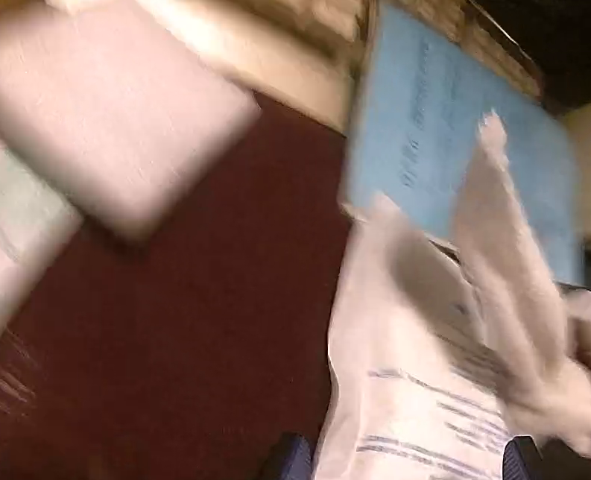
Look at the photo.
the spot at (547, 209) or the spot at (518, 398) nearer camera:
The spot at (518, 398)
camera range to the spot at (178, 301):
0.12 m
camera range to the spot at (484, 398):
0.15 m
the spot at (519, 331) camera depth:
0.13 m
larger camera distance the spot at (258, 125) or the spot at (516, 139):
The spot at (516, 139)
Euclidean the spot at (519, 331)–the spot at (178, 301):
0.11 m
